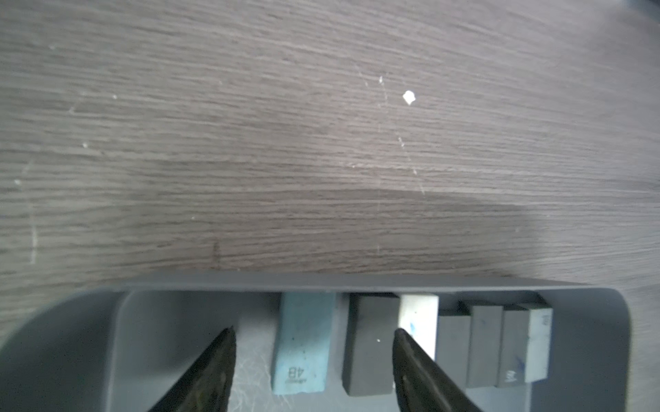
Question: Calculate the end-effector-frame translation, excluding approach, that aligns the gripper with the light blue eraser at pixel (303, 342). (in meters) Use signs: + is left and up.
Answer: 0.008, -0.014

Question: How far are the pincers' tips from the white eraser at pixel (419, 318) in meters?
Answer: 0.059

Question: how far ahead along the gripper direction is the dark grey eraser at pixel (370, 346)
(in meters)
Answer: 0.014

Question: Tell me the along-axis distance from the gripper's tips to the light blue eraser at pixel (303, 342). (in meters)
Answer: 0.008

